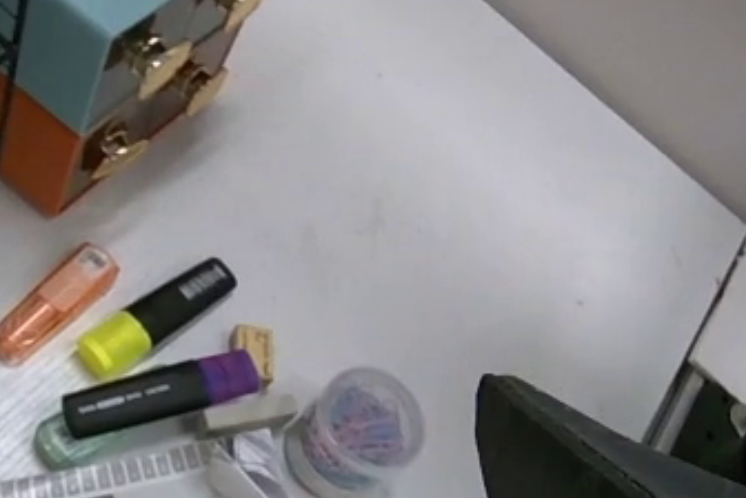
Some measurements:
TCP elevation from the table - 29cm.
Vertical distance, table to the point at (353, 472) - 4cm.
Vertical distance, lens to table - 42cm.
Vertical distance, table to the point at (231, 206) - 0cm.
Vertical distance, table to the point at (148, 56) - 12cm.
